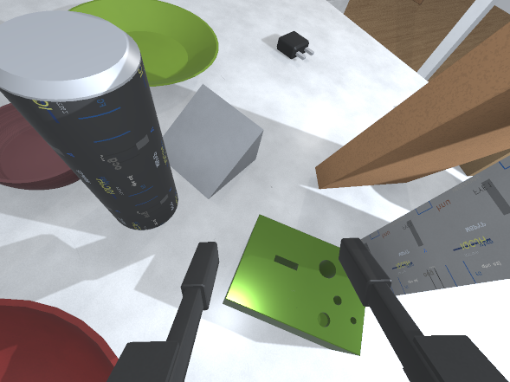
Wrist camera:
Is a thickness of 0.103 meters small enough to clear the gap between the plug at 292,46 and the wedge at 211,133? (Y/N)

Y

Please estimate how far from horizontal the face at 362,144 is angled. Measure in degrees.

90

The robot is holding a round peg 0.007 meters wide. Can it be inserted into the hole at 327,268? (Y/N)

Y

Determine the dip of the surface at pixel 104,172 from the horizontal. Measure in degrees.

90

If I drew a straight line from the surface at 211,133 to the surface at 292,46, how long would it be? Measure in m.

0.221

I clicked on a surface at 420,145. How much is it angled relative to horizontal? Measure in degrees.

74

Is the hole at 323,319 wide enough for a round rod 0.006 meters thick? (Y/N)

Y

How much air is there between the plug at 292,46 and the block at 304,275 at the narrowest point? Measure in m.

0.284

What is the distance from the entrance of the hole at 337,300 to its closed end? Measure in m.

0.010

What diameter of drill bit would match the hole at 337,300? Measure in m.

0.006

